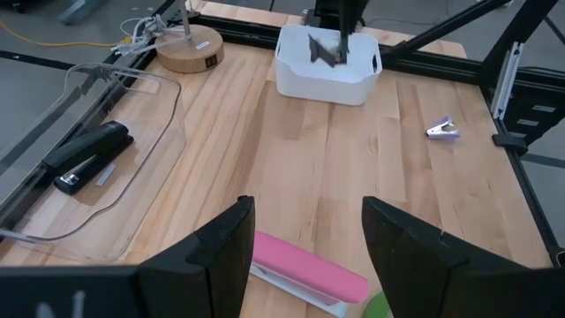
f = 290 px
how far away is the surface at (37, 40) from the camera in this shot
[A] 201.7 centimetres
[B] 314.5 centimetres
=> A
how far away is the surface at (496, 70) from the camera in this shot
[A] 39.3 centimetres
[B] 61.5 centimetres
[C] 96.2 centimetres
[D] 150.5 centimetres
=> B
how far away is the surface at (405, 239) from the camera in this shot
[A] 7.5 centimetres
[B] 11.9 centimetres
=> A
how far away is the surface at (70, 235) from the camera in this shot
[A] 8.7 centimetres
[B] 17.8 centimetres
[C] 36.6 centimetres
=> C
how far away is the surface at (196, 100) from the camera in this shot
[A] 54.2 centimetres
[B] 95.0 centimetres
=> A
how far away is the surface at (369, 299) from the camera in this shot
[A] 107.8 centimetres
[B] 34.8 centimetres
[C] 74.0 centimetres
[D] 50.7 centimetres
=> B
